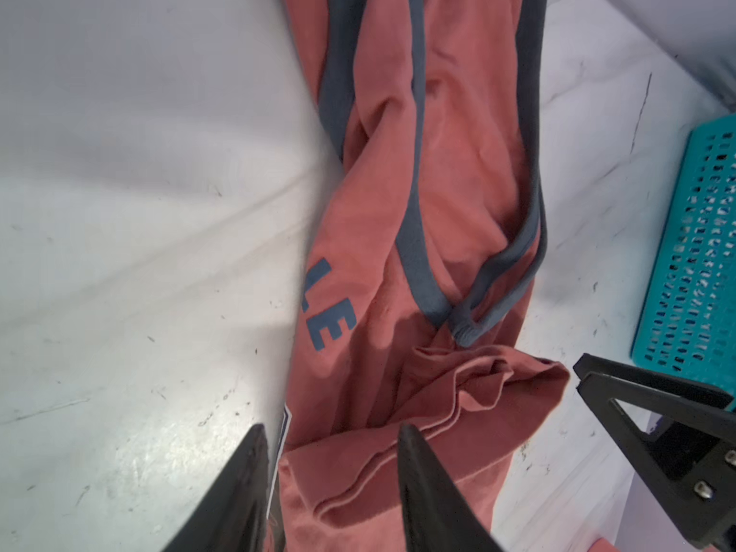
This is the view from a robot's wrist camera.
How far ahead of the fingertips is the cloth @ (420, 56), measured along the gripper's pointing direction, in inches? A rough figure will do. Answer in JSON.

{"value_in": 5}

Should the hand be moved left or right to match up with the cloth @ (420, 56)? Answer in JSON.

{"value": "right"}

